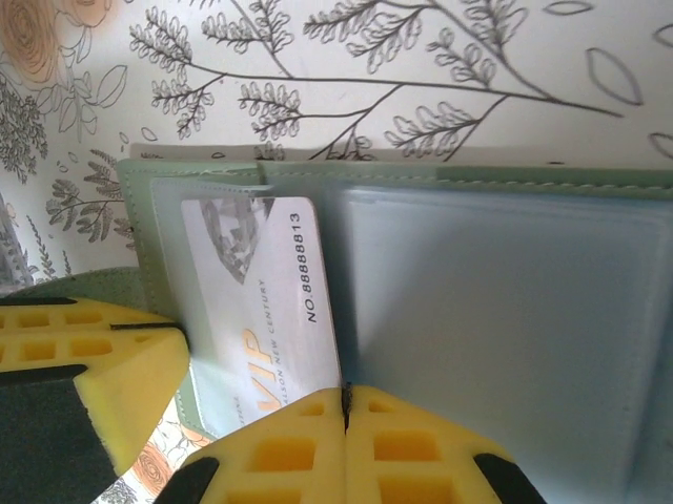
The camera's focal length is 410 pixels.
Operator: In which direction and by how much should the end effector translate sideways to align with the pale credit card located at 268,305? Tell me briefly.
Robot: Close to 1.9 centimetres to the left.
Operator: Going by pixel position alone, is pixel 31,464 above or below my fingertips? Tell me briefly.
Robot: Pixel 31,464 appears below the fingertips in the picture.
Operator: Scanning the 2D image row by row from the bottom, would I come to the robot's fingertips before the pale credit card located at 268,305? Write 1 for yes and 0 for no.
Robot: 1.
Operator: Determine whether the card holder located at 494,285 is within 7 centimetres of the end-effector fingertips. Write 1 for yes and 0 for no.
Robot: 1
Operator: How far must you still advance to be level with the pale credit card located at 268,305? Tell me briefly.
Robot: 1.8 centimetres along the approach axis.
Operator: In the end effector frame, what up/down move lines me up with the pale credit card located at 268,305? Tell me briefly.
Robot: The pale credit card located at 268,305 is 1.6 centimetres up.
